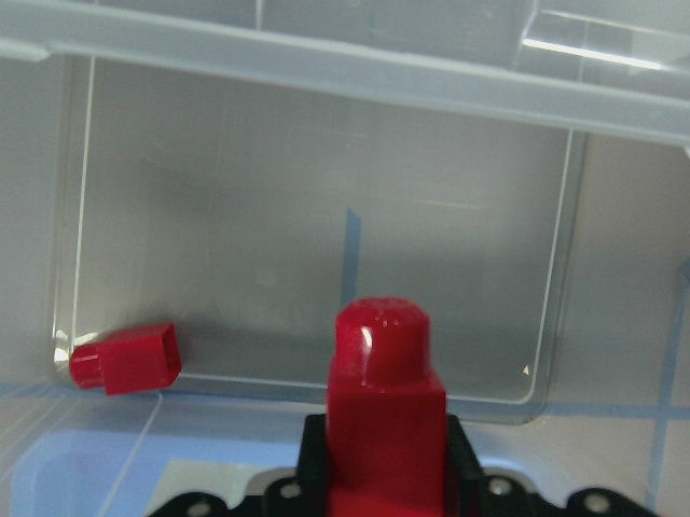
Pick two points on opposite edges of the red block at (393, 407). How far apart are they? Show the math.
Actual span ≈ 3.3 cm
Endpoints: (328, 407), (445, 407)
Apparent span = 445 − 328 = 117 px
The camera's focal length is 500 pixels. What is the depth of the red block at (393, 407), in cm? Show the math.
Depth = focal length × actual span ÷ apparent span = 500 × 3.3 ÷ 117 = 14.1 cm
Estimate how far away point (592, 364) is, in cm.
34.8
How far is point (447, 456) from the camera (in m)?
0.133
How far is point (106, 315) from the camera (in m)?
0.310
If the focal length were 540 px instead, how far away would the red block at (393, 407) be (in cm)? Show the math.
Depth = focal length × actual span ÷ apparent span = 540 × 3.3 ÷ 117 = 15.2 cm
